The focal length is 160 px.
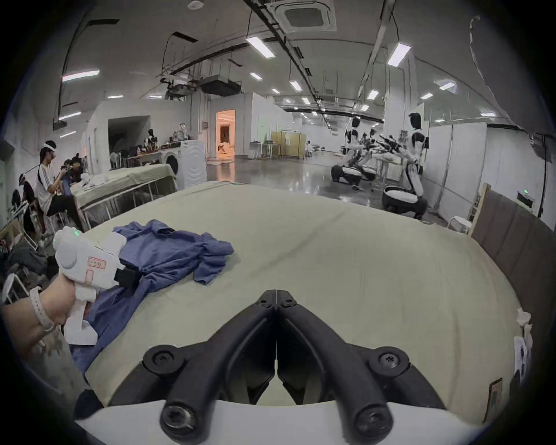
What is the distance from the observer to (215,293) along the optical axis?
0.305 metres

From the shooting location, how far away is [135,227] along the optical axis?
0.483 m

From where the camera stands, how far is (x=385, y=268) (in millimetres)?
391

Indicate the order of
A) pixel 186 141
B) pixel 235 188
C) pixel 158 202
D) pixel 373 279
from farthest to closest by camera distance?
pixel 186 141 → pixel 235 188 → pixel 158 202 → pixel 373 279

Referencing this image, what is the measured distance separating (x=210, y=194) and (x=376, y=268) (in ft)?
2.874

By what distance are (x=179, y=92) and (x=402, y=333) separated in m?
9.067

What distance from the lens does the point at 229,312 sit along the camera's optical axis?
0.887 feet

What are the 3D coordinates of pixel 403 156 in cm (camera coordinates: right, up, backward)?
(169.2, 88.9, -167.9)

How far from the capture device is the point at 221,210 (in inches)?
27.24

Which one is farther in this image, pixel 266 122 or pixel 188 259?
pixel 266 122

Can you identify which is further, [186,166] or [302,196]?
[186,166]

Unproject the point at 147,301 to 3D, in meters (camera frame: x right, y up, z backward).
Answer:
(-0.280, -0.170, -0.254)

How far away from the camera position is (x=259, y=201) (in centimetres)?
81.4

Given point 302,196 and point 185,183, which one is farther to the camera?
point 185,183

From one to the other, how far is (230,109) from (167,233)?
7709 mm

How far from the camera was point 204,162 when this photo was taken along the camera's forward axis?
260.3cm

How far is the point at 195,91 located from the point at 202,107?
0.963 meters

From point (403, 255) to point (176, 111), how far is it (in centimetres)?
861.4

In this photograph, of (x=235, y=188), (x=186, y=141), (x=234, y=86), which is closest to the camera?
(x=235, y=188)

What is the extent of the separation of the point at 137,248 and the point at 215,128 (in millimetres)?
8022

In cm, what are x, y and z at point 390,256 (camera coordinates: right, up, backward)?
(35.8, -10.7, -43.9)

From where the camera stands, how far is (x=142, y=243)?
0.414 metres

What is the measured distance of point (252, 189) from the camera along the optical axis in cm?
100.1
